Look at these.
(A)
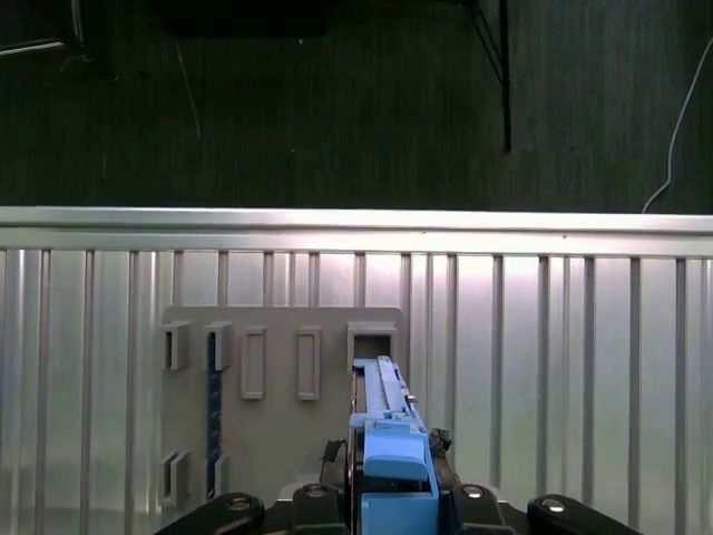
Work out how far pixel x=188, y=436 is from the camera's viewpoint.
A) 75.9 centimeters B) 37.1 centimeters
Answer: B
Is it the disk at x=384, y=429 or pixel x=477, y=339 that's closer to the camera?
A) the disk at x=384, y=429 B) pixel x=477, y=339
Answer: A
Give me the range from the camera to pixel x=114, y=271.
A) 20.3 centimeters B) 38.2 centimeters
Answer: B
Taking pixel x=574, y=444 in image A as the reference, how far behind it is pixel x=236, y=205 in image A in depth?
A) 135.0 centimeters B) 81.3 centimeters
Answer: B
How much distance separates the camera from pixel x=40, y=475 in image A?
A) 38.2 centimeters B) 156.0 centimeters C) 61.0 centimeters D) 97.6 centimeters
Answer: A
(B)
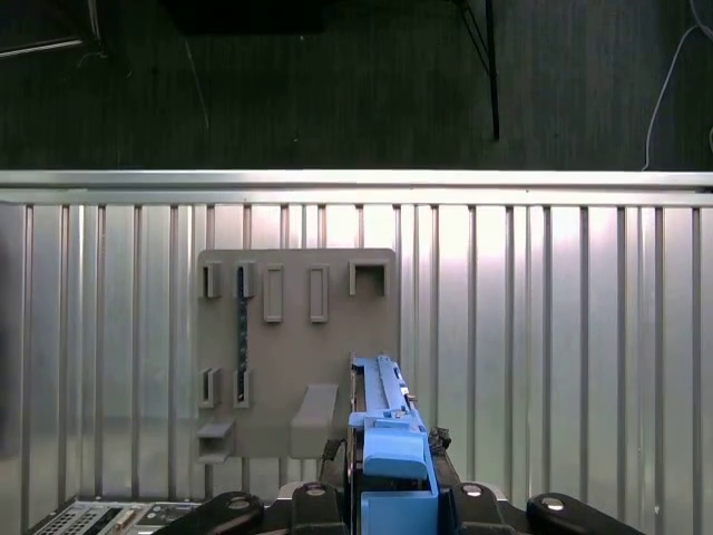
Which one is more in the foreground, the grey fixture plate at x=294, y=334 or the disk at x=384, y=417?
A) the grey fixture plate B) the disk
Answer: B
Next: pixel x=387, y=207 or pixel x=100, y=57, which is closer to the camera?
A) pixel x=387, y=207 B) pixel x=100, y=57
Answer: A
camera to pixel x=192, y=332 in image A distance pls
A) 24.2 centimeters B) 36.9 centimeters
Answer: B
